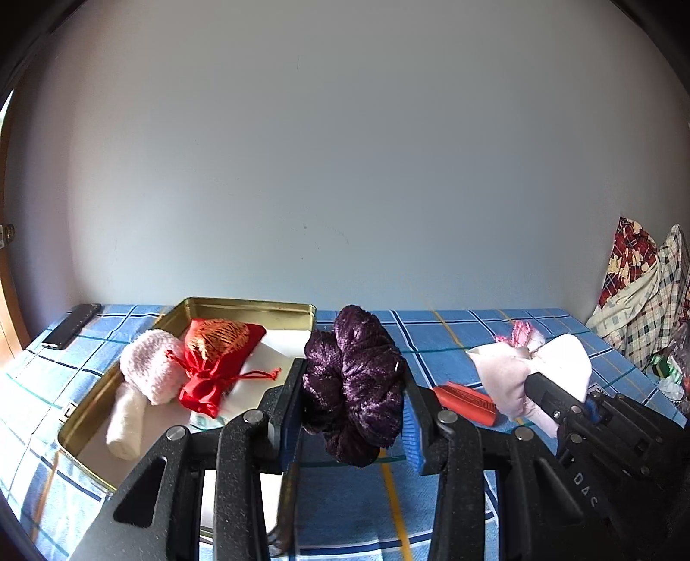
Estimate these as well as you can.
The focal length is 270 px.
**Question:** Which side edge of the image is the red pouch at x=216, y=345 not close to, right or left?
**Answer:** right

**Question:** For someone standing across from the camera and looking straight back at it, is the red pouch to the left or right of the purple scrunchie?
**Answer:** right

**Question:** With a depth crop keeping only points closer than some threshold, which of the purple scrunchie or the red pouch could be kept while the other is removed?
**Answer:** the purple scrunchie

